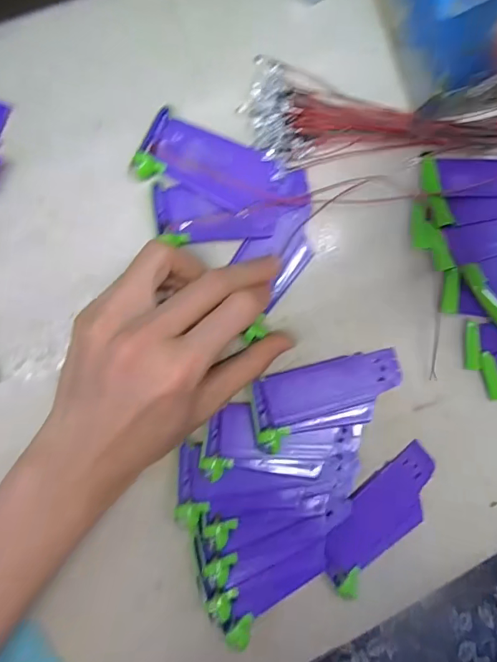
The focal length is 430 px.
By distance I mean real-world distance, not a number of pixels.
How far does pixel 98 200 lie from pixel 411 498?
0.834 ft

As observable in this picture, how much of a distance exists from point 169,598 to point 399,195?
10.48 inches

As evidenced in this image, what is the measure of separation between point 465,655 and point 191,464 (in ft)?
0.88

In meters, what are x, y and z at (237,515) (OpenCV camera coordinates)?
(-0.003, 0.095, 0.254)

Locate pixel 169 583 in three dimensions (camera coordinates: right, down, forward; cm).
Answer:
(-4.0, 13.4, 27.0)

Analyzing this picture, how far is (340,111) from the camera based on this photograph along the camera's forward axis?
9.12 inches

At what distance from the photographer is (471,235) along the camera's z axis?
24.4cm

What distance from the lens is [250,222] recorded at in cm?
24.6

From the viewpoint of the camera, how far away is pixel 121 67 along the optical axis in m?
0.24

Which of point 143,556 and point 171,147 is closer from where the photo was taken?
point 171,147

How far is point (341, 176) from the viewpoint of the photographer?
0.820 ft

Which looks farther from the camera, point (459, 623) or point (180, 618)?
point (459, 623)

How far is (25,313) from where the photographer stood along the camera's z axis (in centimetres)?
25.0

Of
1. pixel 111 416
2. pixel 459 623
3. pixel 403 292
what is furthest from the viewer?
pixel 459 623

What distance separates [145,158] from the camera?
23.5 cm

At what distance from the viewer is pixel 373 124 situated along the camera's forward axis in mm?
237

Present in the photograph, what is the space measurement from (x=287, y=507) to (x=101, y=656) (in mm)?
126

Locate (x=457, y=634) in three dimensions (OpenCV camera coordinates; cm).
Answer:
(16.1, 22.4, 35.0)

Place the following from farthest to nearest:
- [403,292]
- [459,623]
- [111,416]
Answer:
[459,623] > [403,292] > [111,416]

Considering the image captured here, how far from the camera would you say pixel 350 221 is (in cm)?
25.8

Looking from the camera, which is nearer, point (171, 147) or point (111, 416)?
point (111, 416)

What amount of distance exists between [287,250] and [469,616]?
323mm

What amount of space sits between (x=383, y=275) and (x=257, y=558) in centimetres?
17.5
